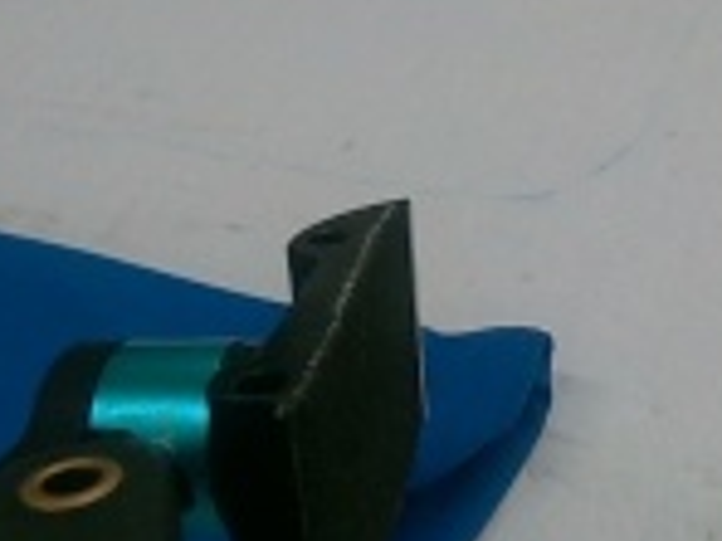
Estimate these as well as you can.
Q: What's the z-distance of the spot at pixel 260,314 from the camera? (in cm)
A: Around 24.6 cm
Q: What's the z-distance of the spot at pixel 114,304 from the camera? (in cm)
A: Around 25.6 cm
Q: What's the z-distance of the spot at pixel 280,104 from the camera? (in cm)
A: Around 31.5 cm
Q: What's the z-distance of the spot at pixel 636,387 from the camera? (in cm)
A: Around 20.7 cm
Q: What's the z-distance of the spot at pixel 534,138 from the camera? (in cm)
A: Around 27.6 cm
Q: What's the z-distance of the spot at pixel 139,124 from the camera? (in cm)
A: Around 32.4 cm
